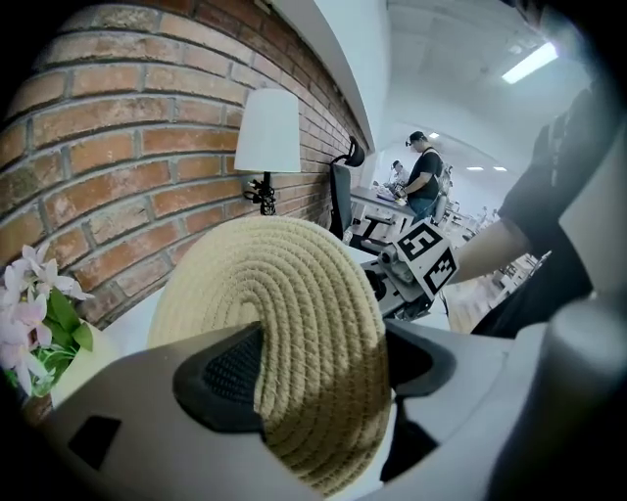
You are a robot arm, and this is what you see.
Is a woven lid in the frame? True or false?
true
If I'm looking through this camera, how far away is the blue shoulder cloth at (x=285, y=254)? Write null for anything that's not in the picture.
null
